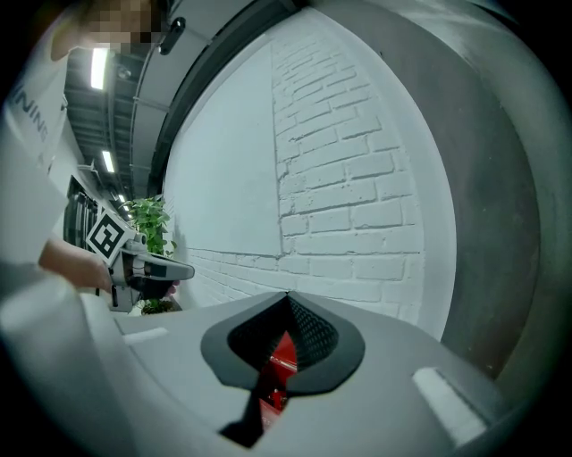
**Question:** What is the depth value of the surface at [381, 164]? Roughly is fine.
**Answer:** approx. 11 in

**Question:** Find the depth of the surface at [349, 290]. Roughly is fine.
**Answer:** approx. 12 in

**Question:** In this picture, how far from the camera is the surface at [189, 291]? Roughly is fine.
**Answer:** approx. 43 in

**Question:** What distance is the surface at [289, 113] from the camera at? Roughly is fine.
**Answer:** approx. 17 in

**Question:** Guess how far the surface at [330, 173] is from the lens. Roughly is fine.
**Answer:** approx. 14 in

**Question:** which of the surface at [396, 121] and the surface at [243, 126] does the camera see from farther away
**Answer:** the surface at [243, 126]

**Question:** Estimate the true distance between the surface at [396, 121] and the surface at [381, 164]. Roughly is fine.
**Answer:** approx. 5 in

